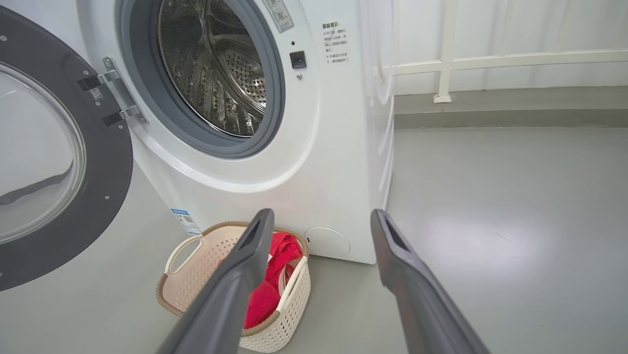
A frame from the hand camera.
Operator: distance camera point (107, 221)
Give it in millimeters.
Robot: approximately 488 mm
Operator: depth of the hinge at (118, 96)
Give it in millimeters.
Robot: approximately 473 mm
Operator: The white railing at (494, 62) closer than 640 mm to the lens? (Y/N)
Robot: N
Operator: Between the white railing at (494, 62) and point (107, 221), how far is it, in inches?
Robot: approximately 52.0 in
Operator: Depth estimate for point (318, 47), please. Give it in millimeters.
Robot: approximately 310 mm
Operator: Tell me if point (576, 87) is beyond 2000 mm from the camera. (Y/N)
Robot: N
